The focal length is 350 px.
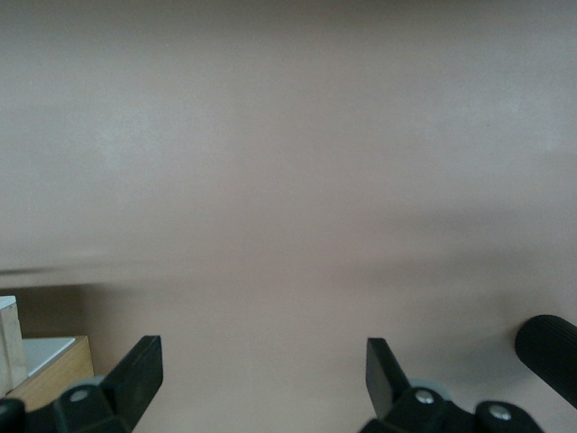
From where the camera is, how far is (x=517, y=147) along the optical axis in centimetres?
51.6

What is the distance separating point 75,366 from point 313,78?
1.868 ft

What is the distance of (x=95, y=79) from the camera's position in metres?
0.507

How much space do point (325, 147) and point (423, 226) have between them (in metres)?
0.194

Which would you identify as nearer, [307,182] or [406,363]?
[307,182]

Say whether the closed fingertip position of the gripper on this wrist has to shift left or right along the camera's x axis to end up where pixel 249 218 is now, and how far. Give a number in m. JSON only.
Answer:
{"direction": "left", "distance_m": 0.053}

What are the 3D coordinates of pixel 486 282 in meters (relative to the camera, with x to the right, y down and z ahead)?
(0.310, 0.103, 0.549)

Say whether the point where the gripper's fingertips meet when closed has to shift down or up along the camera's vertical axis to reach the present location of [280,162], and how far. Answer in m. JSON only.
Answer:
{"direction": "up", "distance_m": 0.142}

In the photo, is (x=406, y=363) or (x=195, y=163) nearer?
(x=195, y=163)

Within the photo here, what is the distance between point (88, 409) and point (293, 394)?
1.791ft

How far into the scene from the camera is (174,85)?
506 mm

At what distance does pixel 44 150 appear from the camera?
52.4 cm

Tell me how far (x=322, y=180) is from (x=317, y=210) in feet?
0.150

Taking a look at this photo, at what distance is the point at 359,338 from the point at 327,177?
267mm

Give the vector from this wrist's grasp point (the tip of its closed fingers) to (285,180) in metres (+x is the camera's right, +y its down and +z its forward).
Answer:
(0.003, -0.115, 0.363)

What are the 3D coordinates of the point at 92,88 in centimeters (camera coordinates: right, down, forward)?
(-29.2, -19.0, 50.9)

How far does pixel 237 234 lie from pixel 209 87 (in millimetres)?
221

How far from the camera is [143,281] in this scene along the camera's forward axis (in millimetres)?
556

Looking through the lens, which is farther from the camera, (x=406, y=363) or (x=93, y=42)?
(x=406, y=363)

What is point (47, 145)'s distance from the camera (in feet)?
1.716

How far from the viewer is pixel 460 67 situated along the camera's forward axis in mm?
498

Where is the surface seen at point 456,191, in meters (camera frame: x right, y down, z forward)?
(0.251, -0.040, 0.527)

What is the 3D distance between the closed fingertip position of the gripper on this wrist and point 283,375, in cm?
46.2

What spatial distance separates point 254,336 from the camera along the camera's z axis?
56.8 cm

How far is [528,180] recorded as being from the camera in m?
0.523
